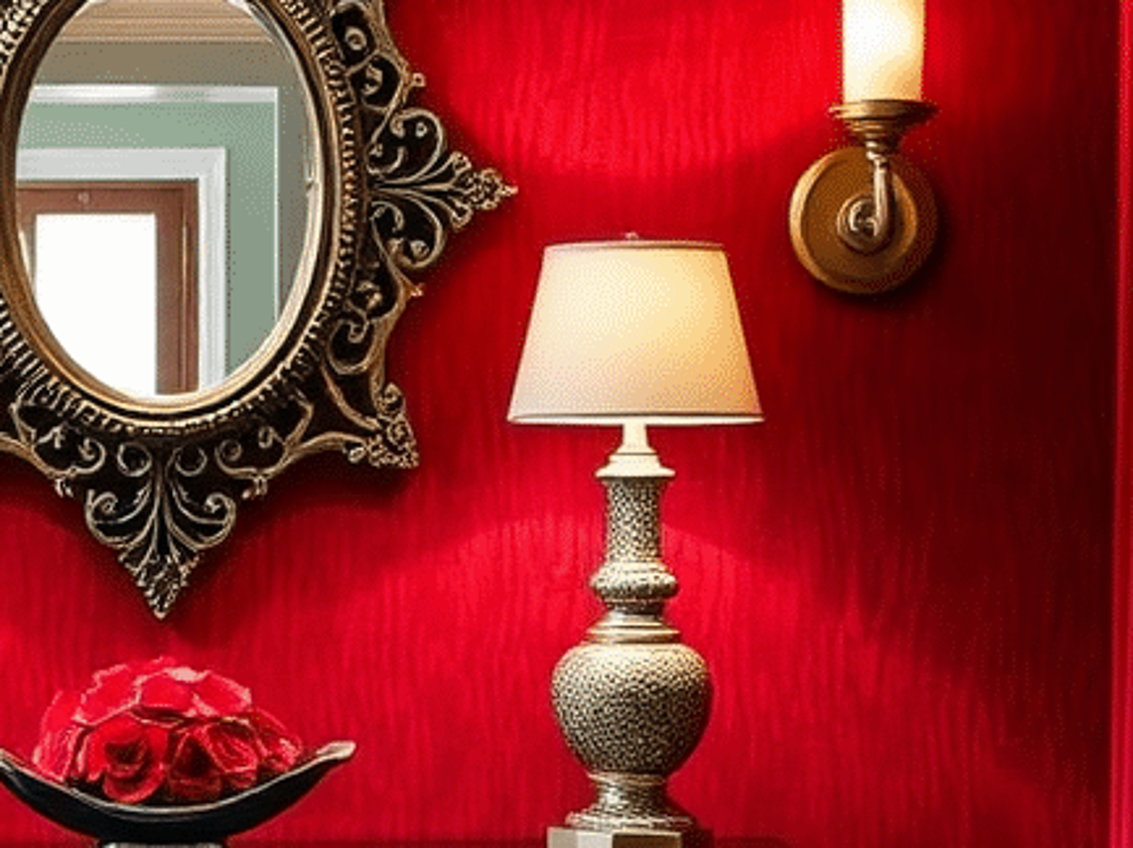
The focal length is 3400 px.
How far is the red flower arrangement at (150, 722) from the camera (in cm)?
357.2
